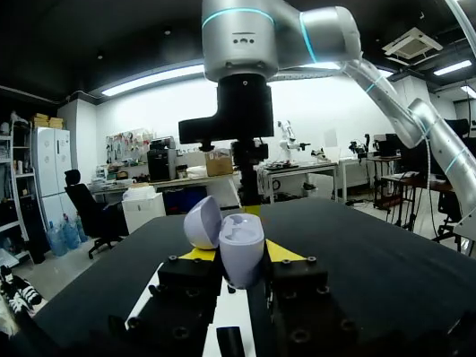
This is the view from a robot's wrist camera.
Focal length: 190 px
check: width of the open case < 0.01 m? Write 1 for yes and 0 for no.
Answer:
0
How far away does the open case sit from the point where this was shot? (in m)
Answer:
about 0.090 m
